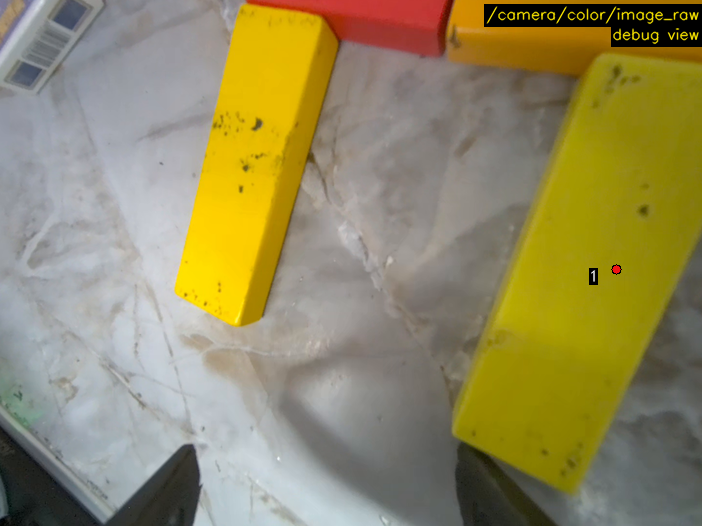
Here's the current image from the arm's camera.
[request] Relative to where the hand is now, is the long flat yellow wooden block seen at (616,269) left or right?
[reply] Right.
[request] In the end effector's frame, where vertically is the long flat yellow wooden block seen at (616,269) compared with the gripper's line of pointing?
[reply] Up by 0.057m.
